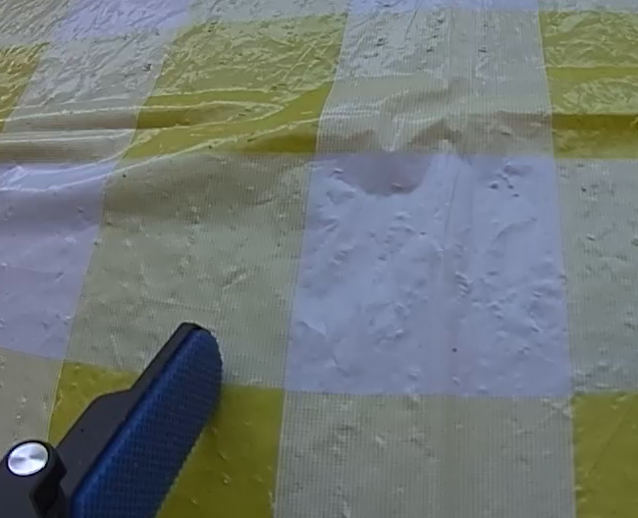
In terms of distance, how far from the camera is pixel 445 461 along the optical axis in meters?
0.11

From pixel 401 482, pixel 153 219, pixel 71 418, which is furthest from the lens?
pixel 153 219

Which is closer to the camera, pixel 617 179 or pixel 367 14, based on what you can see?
pixel 617 179

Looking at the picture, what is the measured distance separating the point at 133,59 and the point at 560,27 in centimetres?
13.3

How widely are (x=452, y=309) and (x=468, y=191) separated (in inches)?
1.13

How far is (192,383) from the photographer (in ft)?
0.37

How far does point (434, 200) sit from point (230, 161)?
0.05 metres

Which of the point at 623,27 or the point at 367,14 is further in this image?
the point at 367,14

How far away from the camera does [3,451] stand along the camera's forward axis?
0.422 ft

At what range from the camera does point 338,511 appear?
0.11 metres

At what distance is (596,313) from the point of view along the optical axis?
0.371ft

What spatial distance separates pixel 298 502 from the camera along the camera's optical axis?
11.1 centimetres

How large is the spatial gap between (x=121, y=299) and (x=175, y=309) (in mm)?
16

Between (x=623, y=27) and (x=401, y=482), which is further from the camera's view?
(x=623, y=27)

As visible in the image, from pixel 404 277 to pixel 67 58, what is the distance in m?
0.14

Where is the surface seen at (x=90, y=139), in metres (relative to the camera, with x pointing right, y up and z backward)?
(-0.069, 0.032, -0.169)

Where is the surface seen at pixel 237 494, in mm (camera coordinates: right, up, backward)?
(-18, -47, -114)

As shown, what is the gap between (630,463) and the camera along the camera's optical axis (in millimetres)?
98

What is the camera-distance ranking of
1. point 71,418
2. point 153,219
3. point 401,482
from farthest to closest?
1. point 153,219
2. point 71,418
3. point 401,482

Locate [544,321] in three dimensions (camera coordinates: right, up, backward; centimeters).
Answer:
(4.4, -1.3, -11.5)

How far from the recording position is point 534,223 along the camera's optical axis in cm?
12.6

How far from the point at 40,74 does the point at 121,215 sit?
0.263 ft

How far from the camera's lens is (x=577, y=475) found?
3.95 inches
